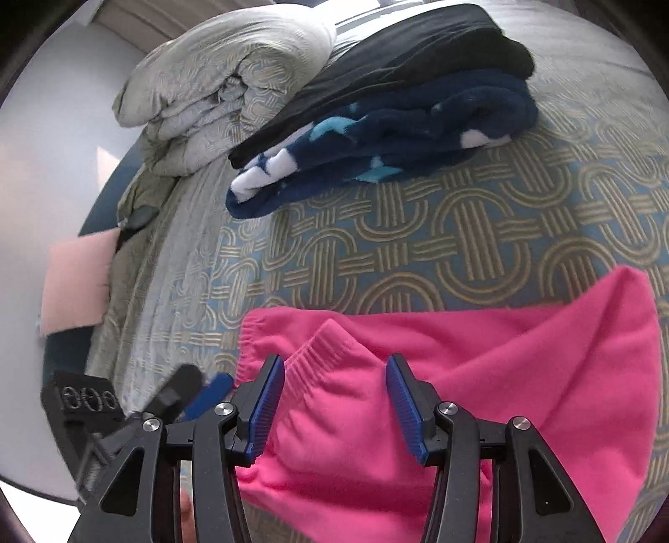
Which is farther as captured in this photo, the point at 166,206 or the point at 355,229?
the point at 166,206

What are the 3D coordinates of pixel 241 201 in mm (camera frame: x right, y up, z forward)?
(-91, 89, 225)

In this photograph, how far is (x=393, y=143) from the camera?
16.6 centimetres

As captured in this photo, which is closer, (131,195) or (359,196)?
(359,196)

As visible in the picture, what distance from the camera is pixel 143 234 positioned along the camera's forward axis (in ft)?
2.066

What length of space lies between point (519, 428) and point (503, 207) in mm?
146

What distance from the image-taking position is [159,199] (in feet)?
2.270

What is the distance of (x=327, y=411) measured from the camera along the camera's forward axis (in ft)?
0.419

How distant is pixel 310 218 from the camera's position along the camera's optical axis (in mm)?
253

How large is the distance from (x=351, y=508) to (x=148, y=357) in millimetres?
482

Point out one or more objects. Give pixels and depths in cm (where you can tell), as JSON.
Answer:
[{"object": "black garment", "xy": [418, 54]}, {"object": "navy fleece", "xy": [397, 142], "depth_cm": 16.4}, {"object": "pink pants", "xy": [481, 368], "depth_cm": 10.3}, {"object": "patterned bedspread", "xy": [418, 226], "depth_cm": 17.9}]

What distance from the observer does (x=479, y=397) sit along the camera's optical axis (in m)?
0.100

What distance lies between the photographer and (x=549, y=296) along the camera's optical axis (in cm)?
11.1

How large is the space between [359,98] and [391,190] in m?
0.084

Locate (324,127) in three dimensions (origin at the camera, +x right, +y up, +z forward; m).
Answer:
(-0.008, 0.128, 0.168)

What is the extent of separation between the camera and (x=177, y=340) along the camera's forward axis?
0.339 m

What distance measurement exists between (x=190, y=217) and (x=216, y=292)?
298 mm

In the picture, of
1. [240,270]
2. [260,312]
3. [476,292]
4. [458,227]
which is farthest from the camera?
[240,270]
